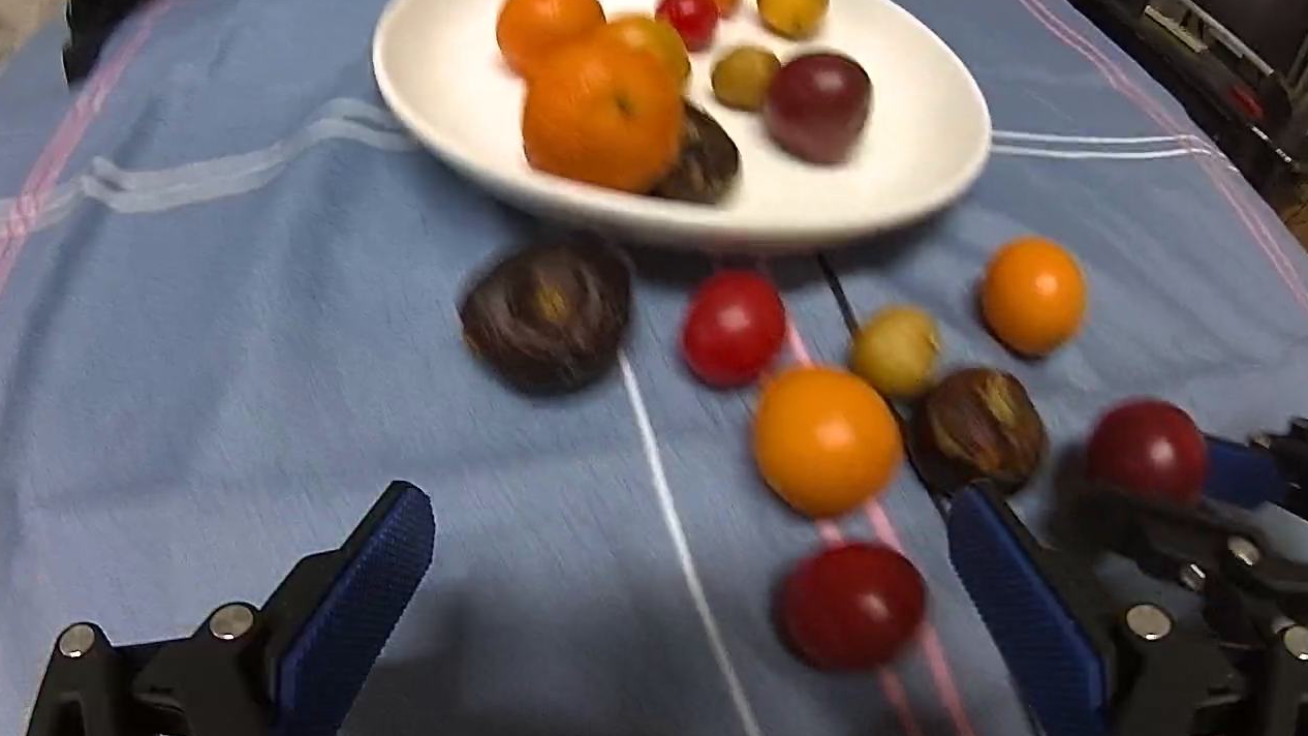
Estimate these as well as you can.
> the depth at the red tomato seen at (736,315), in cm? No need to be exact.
It's 16 centimeters away.
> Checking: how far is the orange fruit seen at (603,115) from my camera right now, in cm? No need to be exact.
Roughly 15 centimeters from the viewpoint.
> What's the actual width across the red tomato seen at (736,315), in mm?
Looks like 26 millimeters.
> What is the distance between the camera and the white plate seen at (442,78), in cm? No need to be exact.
Its depth is about 23 centimeters.
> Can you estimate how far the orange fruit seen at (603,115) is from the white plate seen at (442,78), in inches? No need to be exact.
About 5 inches.
